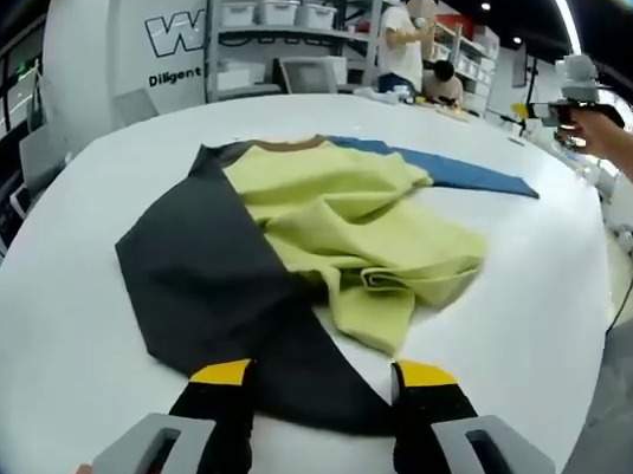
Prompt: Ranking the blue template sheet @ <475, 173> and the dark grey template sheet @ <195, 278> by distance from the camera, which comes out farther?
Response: The blue template sheet.

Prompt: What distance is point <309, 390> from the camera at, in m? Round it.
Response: 0.11 m.

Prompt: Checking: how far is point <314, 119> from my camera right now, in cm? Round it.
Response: 55 cm.

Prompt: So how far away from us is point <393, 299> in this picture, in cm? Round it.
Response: 15 cm.

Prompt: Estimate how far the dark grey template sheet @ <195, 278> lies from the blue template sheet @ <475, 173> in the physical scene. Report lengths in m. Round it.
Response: 0.45 m.

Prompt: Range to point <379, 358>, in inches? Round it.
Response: 5 in.

